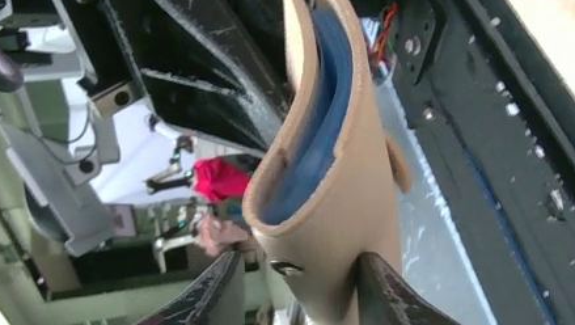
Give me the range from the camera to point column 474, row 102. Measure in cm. Approximately 37.6 centimeters.
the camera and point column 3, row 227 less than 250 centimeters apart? nope
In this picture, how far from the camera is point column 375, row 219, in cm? Estimated at 14.3 centimeters.
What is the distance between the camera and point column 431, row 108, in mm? Depth: 431 millimeters.
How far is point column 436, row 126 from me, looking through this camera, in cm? It's about 42.6 centimeters away.
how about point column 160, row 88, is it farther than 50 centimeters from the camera nope
